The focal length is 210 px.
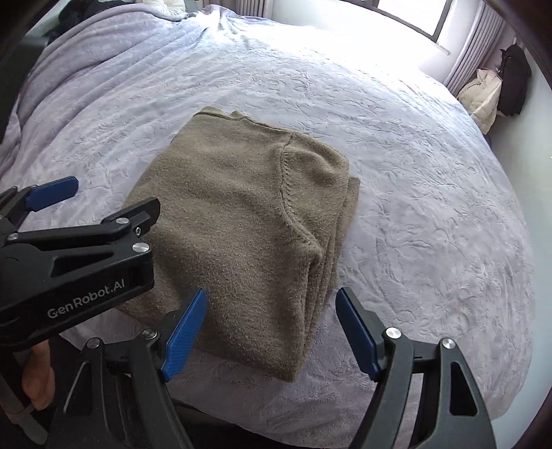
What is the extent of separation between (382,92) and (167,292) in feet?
2.101

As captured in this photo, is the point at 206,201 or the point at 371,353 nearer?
the point at 371,353

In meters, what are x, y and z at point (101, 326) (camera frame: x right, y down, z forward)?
(-0.171, 0.092, 0.150)

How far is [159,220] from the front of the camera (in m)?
0.157

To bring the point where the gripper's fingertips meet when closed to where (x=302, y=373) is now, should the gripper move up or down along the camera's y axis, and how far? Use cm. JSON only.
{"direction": "down", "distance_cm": 8.0}

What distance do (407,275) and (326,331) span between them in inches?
4.37

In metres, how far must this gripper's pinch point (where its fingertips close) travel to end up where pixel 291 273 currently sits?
0.019

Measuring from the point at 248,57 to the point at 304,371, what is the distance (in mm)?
701

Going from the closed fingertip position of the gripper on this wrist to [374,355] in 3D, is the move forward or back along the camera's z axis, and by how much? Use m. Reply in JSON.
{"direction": "back", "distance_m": 0.066}

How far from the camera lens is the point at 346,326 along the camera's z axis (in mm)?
93

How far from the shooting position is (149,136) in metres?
0.269

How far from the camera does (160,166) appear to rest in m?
0.187

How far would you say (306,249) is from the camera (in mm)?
136

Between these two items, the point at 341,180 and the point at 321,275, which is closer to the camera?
the point at 321,275

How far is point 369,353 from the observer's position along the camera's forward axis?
6.5cm

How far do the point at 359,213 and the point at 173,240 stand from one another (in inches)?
7.65

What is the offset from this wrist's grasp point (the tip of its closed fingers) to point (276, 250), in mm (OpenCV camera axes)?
(4, -26, 27)

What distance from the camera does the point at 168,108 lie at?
309mm

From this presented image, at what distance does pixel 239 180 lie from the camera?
0.198 m

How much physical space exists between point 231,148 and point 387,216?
0.200 m

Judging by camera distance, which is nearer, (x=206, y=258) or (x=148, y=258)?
(x=148, y=258)

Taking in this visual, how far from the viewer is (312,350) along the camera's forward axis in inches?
6.30

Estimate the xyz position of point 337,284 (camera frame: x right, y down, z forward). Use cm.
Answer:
(6.2, 4.4, 18.5)

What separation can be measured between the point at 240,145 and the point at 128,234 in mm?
186

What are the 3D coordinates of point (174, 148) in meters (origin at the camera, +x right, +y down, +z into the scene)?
(-0.106, -0.098, 0.205)

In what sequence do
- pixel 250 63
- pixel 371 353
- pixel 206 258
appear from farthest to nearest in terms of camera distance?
pixel 250 63 > pixel 206 258 > pixel 371 353

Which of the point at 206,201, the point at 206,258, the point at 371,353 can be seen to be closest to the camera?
the point at 371,353
